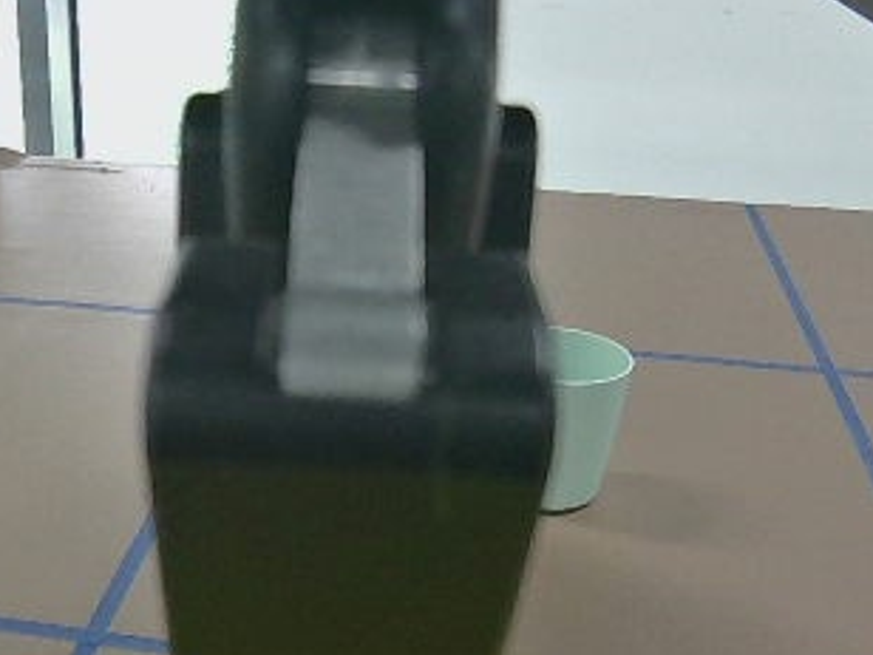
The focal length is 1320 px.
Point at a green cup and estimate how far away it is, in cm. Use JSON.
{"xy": [590, 367], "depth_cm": 74.2}
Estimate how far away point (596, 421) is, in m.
0.704
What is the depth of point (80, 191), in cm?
127.3
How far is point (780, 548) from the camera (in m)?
0.697
